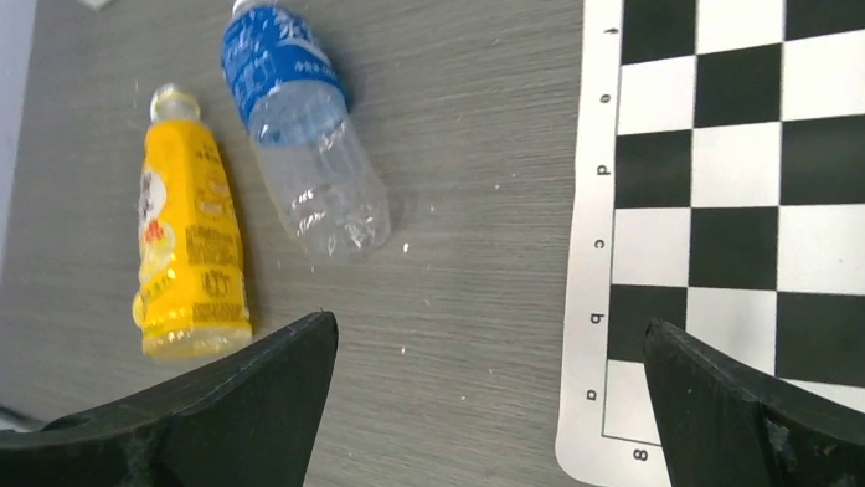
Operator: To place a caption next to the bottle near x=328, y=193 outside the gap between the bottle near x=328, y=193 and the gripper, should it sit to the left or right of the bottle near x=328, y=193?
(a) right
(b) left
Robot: b
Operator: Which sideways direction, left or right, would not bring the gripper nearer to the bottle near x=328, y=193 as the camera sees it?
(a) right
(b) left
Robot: a
